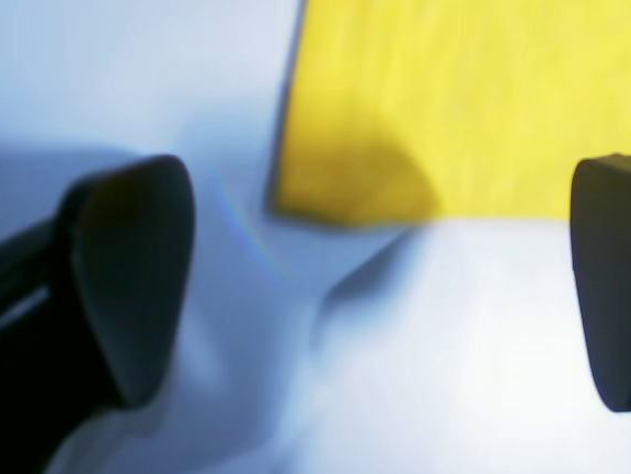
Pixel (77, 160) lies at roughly 121 mm from the camera.
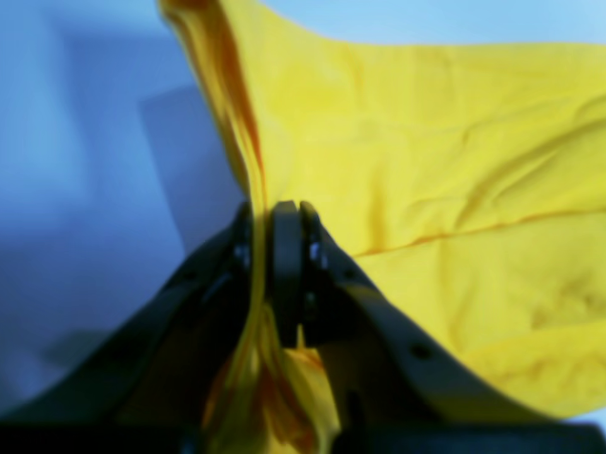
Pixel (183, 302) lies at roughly 71 mm from the camera.
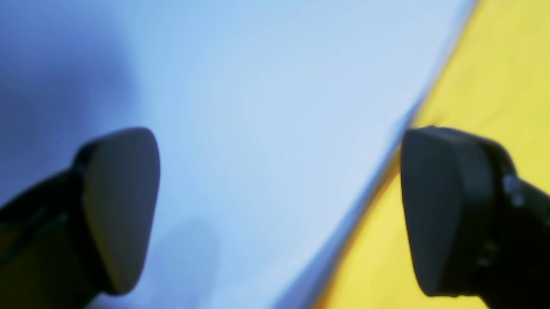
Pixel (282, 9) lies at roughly 276 mm from the camera.
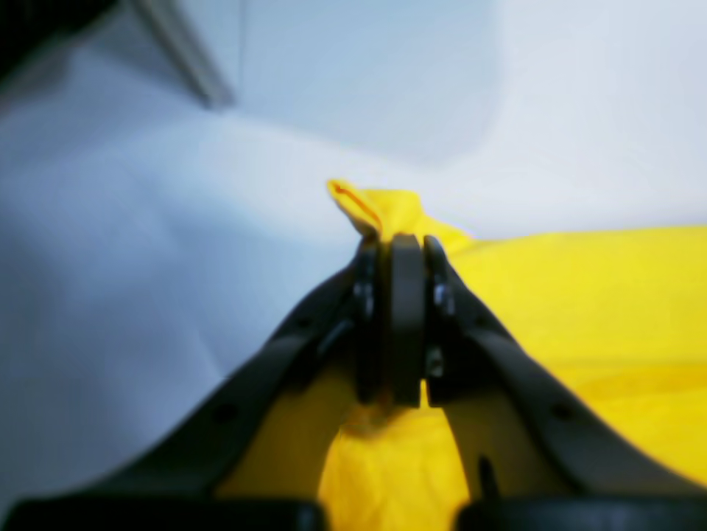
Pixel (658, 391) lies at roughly 185 mm from the camera.
